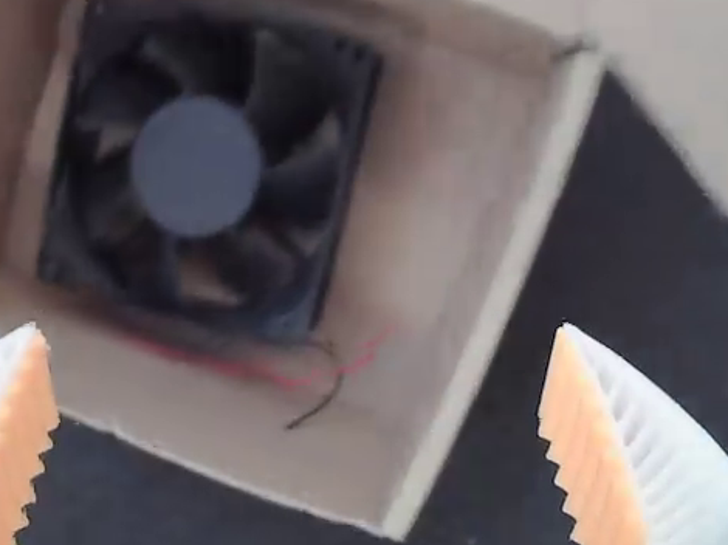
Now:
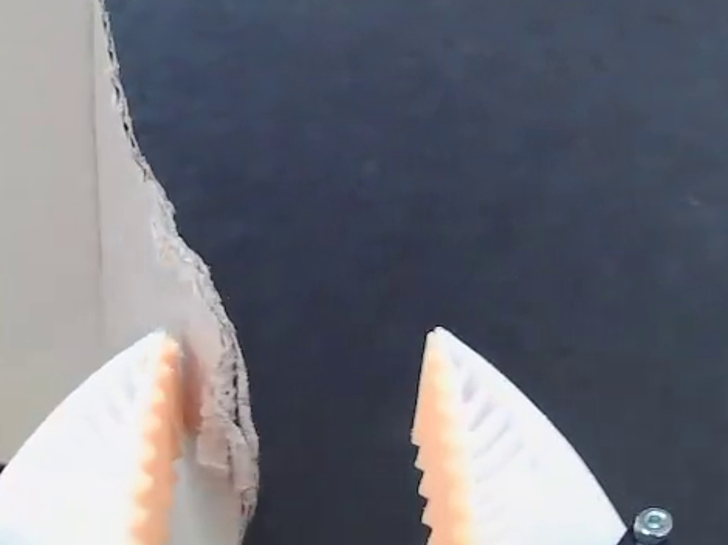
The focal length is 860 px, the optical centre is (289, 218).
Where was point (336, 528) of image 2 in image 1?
[658, 152]
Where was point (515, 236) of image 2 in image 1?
out of view
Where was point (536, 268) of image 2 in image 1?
out of view
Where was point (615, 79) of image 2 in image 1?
out of view
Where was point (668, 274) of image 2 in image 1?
out of view
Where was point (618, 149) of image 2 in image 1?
out of view
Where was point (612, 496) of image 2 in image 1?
out of view
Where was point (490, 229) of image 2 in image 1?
out of view
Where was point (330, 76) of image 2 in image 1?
out of view
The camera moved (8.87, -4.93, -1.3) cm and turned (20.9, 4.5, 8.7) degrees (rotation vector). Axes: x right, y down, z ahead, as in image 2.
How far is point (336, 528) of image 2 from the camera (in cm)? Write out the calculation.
In image 1: (658, 152)
Lens distortion: too large to triangulate
Estimated depth ≈ 27.6 cm
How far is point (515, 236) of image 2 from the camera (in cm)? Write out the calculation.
In image 1: out of view, so can't triangulate
Estimated depth ≈ 29.6 cm
